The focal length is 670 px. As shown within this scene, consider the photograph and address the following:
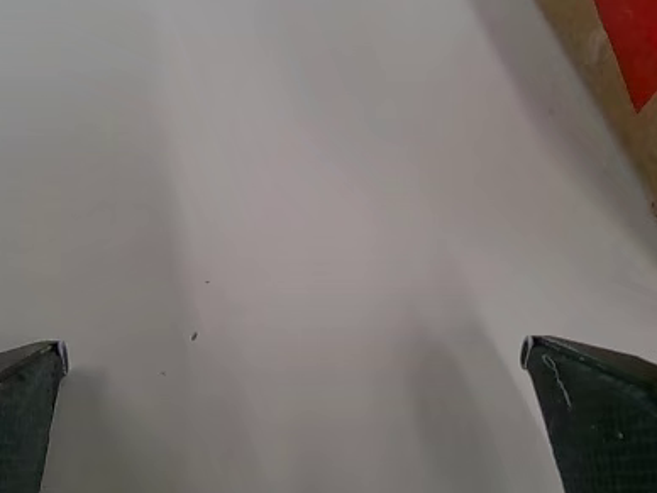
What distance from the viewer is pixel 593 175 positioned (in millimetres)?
155

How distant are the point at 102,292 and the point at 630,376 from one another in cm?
8.3

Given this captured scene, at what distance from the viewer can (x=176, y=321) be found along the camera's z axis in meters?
0.113

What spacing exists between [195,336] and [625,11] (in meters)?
0.121

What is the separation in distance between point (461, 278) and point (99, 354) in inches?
2.64

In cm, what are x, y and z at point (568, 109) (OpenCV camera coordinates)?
(5.7, -3.3, 17.0)

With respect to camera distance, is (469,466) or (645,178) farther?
(645,178)

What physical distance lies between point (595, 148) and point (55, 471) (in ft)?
0.440

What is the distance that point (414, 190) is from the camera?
14.2cm

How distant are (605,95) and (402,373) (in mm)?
96

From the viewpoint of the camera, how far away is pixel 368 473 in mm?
100

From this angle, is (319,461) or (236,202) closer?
(319,461)

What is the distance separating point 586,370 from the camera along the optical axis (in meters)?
0.087

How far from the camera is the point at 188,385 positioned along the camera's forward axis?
105 mm

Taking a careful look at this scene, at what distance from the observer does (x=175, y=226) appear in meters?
0.126

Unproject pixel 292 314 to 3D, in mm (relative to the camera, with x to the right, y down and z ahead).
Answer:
(-7, 12, 117)

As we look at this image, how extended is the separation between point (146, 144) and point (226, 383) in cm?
5.8

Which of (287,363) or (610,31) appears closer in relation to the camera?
(287,363)

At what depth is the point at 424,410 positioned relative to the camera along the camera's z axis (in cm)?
10.8

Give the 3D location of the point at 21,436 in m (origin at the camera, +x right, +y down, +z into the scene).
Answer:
(-0.038, 0.023, 0.078)

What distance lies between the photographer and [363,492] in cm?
9.8
